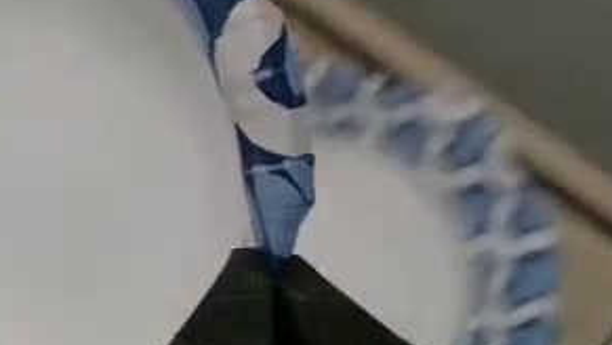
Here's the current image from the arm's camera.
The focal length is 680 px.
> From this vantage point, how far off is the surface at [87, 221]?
154 millimeters
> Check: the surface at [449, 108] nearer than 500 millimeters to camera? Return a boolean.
true
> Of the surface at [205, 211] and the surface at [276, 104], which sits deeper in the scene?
the surface at [205, 211]
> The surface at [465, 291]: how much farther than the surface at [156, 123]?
168 millimeters
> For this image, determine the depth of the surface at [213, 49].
101 millimeters
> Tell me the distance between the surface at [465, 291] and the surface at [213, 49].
237 millimeters
